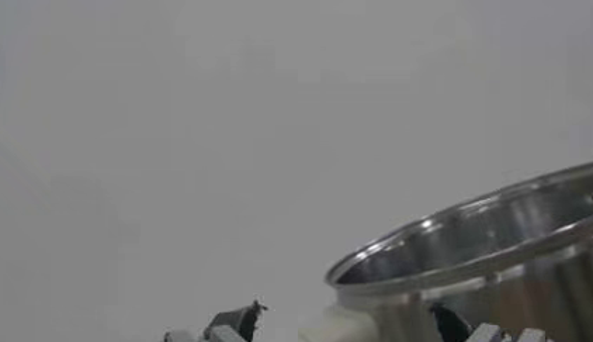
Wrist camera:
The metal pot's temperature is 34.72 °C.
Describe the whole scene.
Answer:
A shiny, round metal vessel with an open top sits at the lower right, partly cut off by the edge of the frame. The tips of a gripper show along the bottom, with a pale object between them beside the vessel. The rest of the view is a plain, grey surface.
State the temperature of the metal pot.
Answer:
The metal pot's temperature is 34.72 °C.
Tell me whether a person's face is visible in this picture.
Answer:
No, there is no face in the picture.
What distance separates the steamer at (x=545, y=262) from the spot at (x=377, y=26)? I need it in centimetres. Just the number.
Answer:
59.7
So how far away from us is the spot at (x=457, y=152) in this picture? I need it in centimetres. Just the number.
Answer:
78.0
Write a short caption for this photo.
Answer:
A shiny metal pot seen up close by a robot gripper against a plain grey background.
